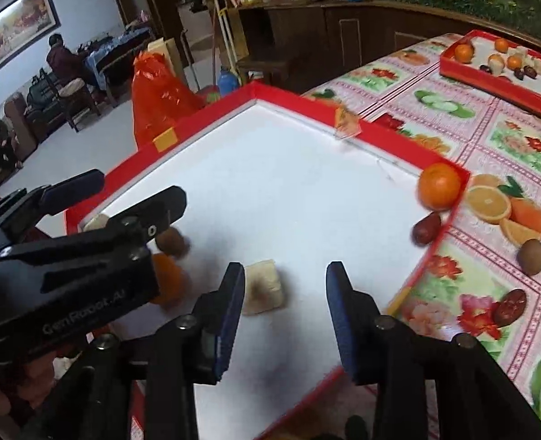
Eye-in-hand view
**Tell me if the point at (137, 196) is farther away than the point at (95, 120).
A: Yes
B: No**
B: No

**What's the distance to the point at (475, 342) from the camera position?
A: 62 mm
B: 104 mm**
A: 62 mm

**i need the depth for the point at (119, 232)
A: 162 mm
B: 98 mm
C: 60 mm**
B: 98 mm

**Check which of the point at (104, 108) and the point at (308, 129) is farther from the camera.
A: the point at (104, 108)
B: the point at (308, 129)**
A: the point at (104, 108)

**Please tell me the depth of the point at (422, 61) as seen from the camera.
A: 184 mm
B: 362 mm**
B: 362 mm

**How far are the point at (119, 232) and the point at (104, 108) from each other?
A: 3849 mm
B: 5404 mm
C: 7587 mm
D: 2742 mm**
A: 3849 mm

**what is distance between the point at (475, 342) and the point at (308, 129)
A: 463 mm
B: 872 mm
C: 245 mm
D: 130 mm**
C: 245 mm

